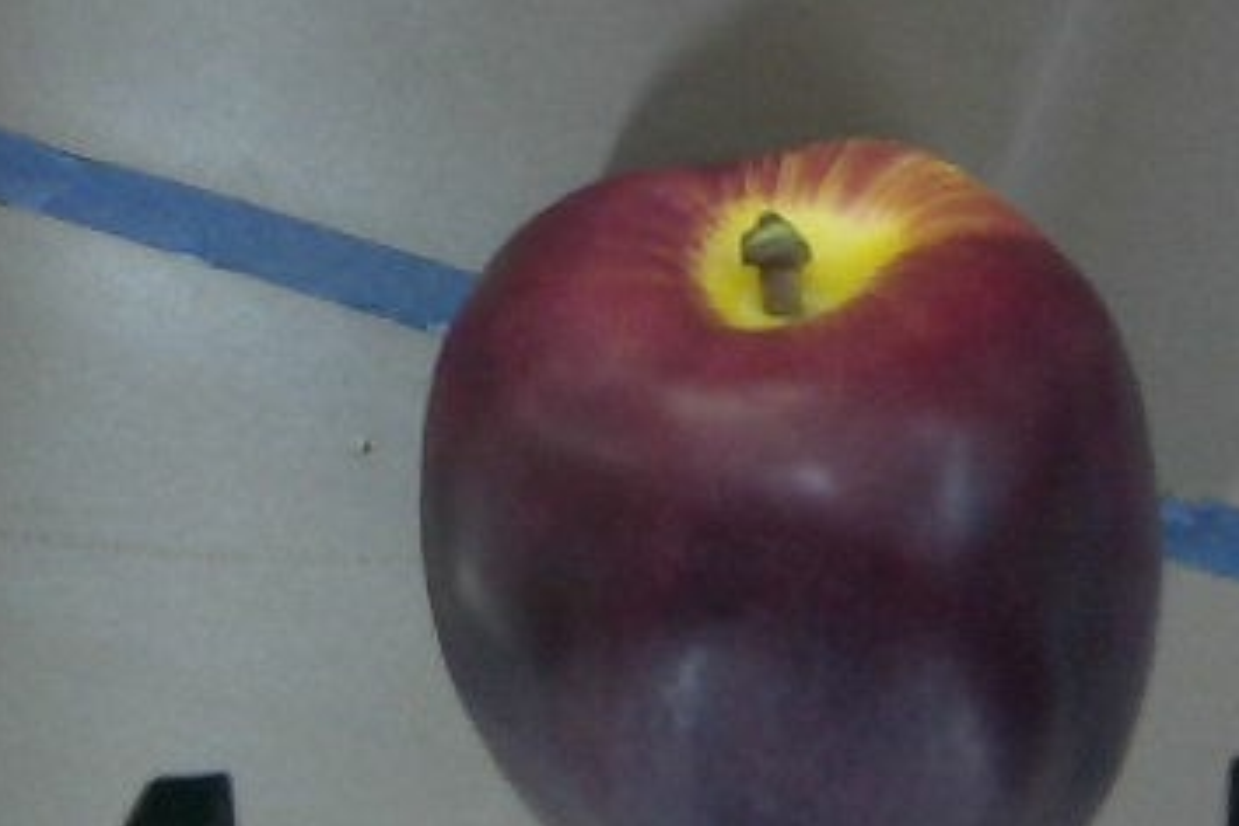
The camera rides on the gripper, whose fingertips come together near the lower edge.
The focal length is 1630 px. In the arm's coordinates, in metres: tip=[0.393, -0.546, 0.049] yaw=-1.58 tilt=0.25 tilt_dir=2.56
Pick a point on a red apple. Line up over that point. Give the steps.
Red apple: pixel (792, 540)
Spot straight below the gripper: (721, 803)
Offset right in the picture ≈ 0.007 m
Offset up in the picture ≈ 0.036 m
Picture right, in the arm's axes = (cos(yaw), sin(yaw)) = (cos(-1.58), sin(-1.58)) = (-0.009, -1.000)
Picture up, in the arm's axes = (-sin(yaw), cos(yaw)) = (1.000, -0.009)
Move = offset right × picture right + offset up × picture up = 0.007 × (-0.009, -1.000) + 0.036 × (1.000, -0.009) = (0.036, -0.007) m
Goal = tip + move = (0.393, -0.546) + (0.036, -0.007) = (0.429, -0.553) m
Distance to move = √(0.036² + (-0.007)²) = 0.037 m
Lined up before the move (within 0.02 m)? 0.037 ≥ 0.02, so no
